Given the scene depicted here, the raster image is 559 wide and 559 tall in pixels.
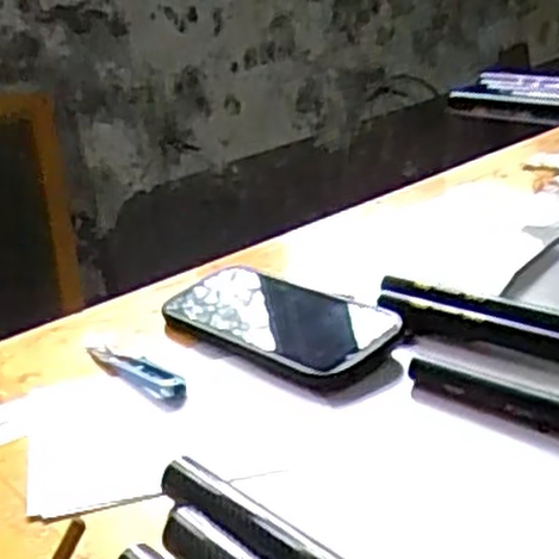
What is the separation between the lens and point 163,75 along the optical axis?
1721 millimetres

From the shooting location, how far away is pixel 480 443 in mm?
471

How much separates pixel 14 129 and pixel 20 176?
0.280ft

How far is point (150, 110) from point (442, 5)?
0.841 meters

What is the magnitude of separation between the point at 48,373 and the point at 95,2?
47.93 inches

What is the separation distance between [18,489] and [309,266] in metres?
0.353

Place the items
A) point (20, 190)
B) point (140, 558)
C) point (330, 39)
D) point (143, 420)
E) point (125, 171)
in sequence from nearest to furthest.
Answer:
point (140, 558) < point (143, 420) < point (20, 190) < point (125, 171) < point (330, 39)

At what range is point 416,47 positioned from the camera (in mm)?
2163

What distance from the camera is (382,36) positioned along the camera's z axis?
6.946 ft

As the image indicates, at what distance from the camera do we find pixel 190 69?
173.6cm

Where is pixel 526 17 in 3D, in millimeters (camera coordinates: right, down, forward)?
(641, -685, 2275)

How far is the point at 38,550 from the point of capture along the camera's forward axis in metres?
0.401

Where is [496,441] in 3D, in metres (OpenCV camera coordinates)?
(0.111, 0.083, 0.469)

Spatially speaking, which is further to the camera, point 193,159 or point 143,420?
point 193,159

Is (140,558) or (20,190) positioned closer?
(140,558)

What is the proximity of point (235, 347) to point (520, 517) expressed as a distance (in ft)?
0.649

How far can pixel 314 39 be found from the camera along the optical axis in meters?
1.924

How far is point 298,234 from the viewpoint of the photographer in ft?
2.445

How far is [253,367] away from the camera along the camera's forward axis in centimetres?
53.2

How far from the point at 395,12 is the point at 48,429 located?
177.7 cm

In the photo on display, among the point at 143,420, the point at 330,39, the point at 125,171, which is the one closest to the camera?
the point at 143,420

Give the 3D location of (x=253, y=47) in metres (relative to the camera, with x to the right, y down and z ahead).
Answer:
(-0.055, -0.495, 1.812)

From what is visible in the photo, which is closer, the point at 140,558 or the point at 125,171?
the point at 140,558
